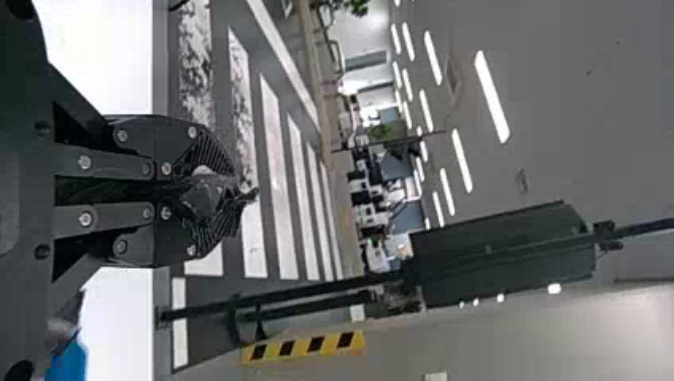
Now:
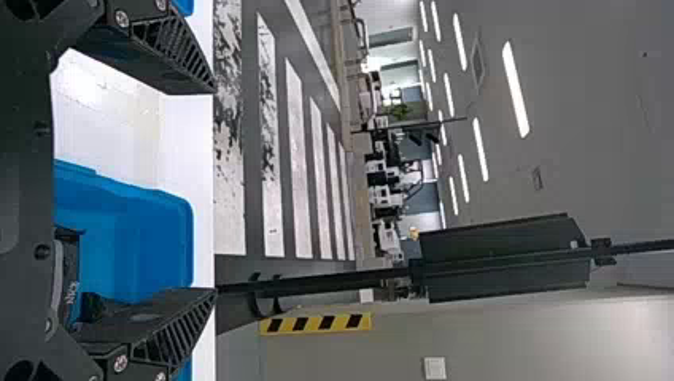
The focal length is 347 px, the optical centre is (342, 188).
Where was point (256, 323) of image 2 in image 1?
[238, 350]
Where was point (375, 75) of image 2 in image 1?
[353, 97]
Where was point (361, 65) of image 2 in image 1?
[338, 87]
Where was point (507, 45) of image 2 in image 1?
[480, 54]
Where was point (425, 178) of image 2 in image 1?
[409, 196]
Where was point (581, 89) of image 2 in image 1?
[556, 87]
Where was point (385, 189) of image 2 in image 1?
[370, 208]
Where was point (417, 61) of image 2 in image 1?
[392, 82]
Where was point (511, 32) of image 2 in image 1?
[482, 44]
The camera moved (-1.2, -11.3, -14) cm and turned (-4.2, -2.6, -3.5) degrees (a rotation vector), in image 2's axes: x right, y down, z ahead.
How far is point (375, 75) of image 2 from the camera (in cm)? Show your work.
Match in image 1: (353, 97)
Lens distortion: small
Corrected for the turn = (353, 97) rotated by (4.2, 2.6, 3.5) degrees = (376, 70)
Shift in y = 70 - 75 = -5 px, too small to triangulate
Depth ≈ 846.5 cm
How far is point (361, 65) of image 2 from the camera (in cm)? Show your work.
Match in image 1: (338, 87)
Lens distortion: small
Corrected for the turn = (338, 87) rotated by (4.2, 2.6, 3.5) degrees = (361, 59)
Shift in y = 59 - 65 = -6 px, too small to triangulate
Depth ≈ 836.1 cm
